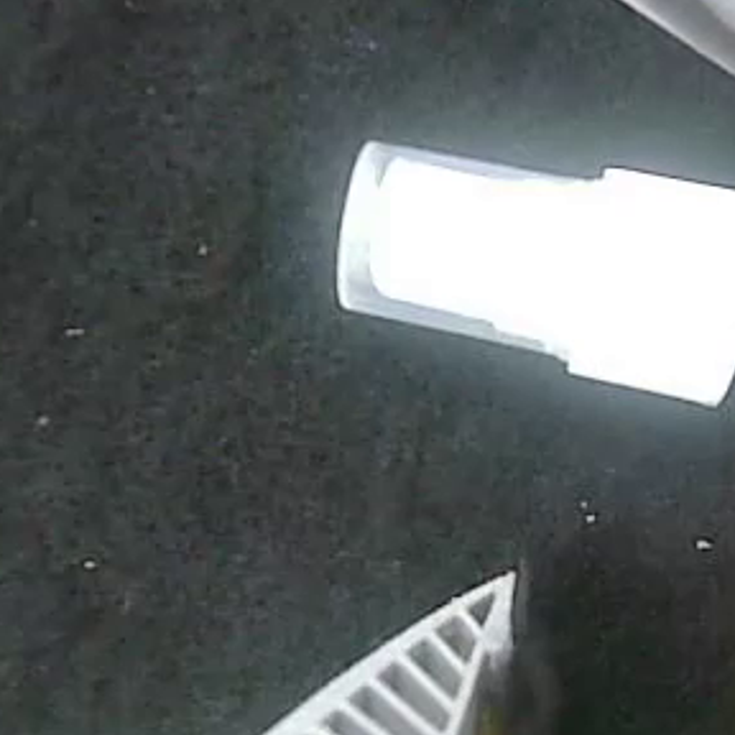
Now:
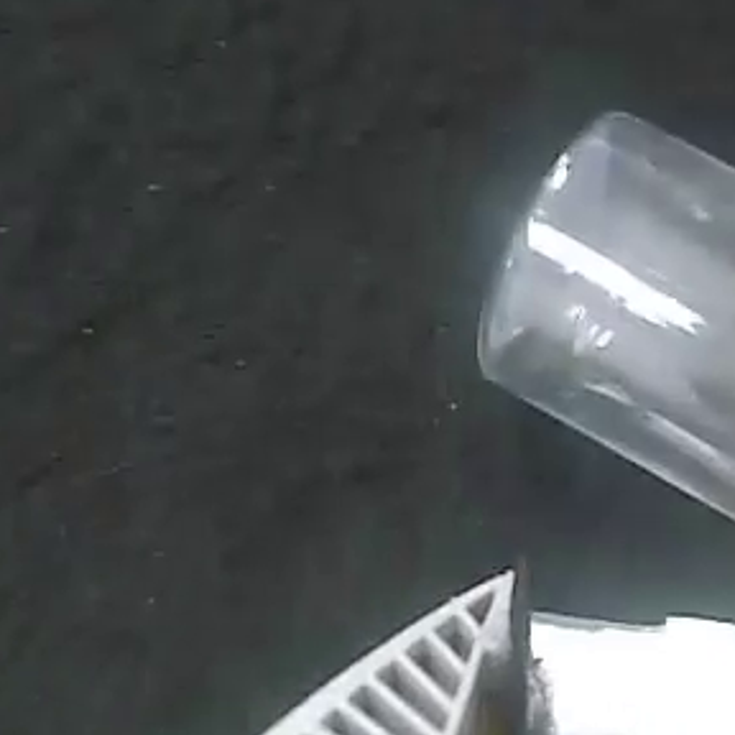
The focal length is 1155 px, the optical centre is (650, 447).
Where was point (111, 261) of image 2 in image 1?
out of view
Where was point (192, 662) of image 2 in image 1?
[14, 206]
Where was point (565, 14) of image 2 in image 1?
out of view
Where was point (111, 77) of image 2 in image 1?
out of view
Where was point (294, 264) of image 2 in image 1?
out of view
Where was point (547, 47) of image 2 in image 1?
out of view
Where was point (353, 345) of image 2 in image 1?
out of view
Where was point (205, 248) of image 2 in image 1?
out of view
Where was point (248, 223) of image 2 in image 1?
out of view
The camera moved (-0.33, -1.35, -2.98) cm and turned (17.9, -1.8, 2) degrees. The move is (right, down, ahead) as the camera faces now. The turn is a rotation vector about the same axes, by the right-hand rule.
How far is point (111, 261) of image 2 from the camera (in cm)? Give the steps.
In image 1: out of view, so can't triangulate
Depth by eye ≈ 19.3 cm
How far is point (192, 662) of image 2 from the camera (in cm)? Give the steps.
In image 1: (14, 206)
Lens distortion: small
Corrected for the turn = (14, 206) rotated by (-17.9, 1.8, -2) degrees = (67, 593)
Parallax in x = 67 − 192 = -125 px
Pixels from centre = 67 − 650 = -583 px
Depth = (focal length × move right − pixels from centre × move ahead) ÷ parallax = (1155 × (-0.33) − (-583) × (-2.98)) ÷ (-125) = (-381.15 − 1737.34) ÷ (-125) = -2118.49 ÷ (-125) = 16.9 cm
